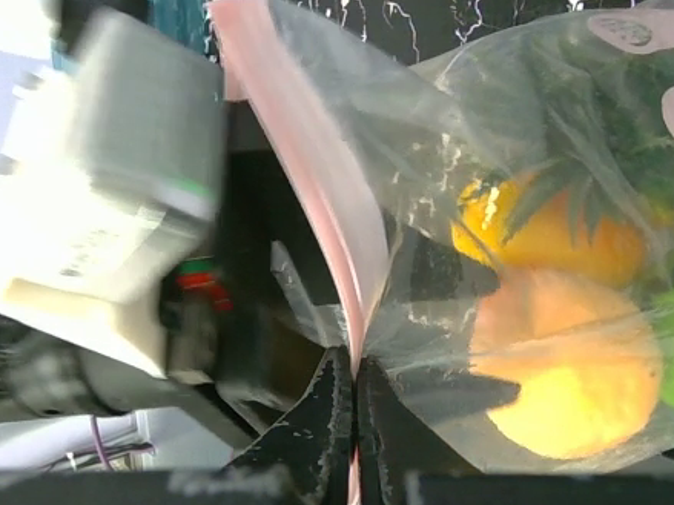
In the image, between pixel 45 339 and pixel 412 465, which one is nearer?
pixel 412 465

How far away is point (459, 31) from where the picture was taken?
44.0cm

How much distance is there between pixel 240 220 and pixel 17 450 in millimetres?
852

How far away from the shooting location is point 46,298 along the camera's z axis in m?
0.152

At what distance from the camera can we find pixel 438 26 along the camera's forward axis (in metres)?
0.453

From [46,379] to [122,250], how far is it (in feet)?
0.227

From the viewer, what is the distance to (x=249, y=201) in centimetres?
18.2

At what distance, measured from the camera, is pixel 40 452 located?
0.879 meters

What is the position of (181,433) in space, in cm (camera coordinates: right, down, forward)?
(-22.2, 26.0, 85.7)

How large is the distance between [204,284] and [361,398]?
0.073 m

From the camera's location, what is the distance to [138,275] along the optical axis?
0.151 metres

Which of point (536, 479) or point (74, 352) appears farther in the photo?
point (74, 352)

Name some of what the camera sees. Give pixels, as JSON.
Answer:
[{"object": "pink zip strip", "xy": [301, 138]}]

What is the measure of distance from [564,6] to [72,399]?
0.363 meters

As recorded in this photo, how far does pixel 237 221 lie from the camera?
7.00 inches

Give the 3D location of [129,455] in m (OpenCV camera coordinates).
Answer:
(-0.327, 0.321, 0.946)

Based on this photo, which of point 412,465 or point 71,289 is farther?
point 71,289

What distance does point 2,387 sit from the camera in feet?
0.614
